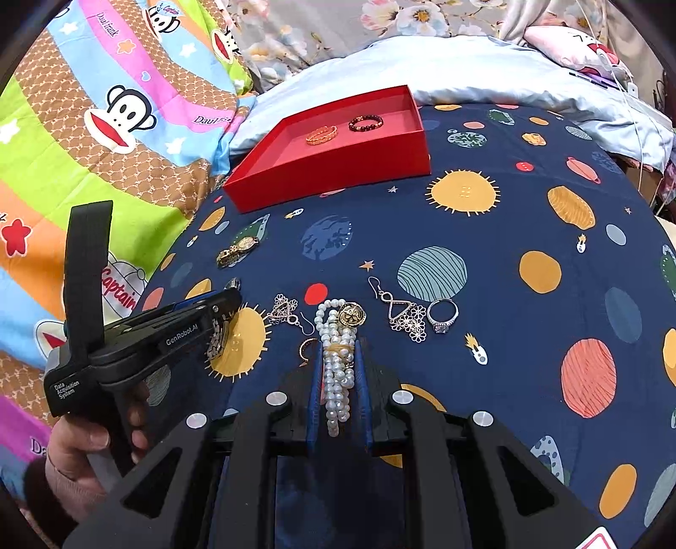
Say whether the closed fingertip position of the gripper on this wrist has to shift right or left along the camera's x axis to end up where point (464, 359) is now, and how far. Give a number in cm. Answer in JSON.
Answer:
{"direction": "right", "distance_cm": 7.0}

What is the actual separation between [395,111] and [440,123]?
0.11 m

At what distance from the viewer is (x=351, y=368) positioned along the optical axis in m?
0.12

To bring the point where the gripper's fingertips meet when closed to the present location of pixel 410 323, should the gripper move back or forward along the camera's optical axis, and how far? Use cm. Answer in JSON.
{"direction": "forward", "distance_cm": 2.9}

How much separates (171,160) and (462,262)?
23.55 inches

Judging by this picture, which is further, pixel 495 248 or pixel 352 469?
pixel 495 248

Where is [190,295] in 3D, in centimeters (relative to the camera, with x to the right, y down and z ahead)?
(-16.6, 1.3, 26.0)

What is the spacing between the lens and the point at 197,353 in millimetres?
206

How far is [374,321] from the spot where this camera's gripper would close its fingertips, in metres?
0.05

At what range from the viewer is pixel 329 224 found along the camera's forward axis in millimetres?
242

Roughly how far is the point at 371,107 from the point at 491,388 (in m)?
0.45

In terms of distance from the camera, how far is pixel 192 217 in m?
0.41

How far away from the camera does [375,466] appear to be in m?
0.11

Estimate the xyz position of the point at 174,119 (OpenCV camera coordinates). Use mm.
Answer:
(-431, -431, 482)

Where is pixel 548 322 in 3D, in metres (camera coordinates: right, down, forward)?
(0.128, 0.023, 0.121)

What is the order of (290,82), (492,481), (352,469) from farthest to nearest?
(290,82)
(352,469)
(492,481)

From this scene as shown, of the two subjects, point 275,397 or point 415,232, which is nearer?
point 275,397

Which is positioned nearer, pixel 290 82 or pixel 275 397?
pixel 275 397

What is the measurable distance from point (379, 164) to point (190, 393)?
10.76 inches

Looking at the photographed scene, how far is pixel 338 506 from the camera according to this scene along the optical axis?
10.4cm

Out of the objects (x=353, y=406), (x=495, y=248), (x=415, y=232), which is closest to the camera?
(x=353, y=406)

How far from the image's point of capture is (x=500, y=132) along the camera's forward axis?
0.830ft

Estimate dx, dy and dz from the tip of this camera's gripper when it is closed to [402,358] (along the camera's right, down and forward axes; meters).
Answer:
(0.036, 0.007, 0.018)

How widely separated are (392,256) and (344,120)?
0.35 m

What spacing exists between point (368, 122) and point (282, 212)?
0.785 ft

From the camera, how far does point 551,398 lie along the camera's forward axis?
9.7cm

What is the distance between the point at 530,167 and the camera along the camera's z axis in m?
0.20
